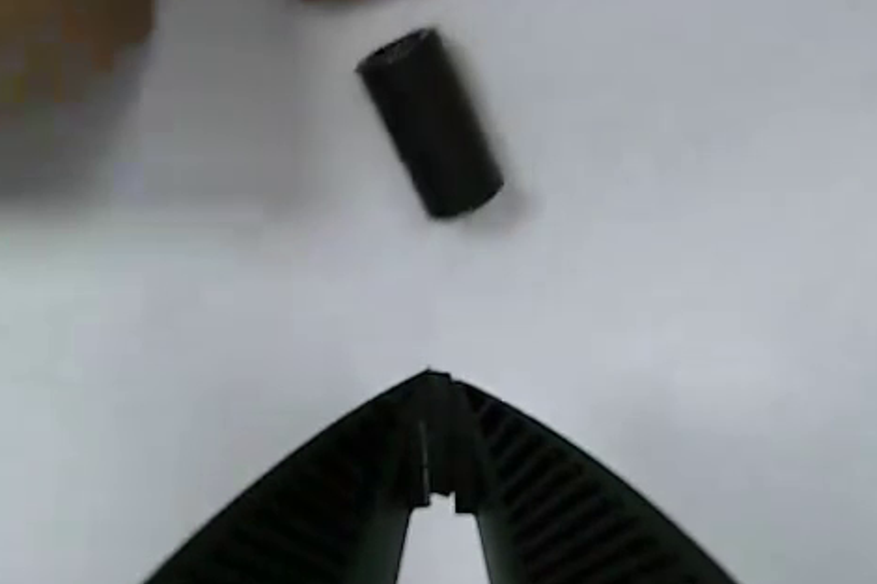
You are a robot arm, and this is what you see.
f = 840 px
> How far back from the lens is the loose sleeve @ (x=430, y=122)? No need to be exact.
17 cm.
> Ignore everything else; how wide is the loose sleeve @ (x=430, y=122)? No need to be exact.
2 cm.
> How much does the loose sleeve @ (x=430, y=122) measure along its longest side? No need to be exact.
4 cm.
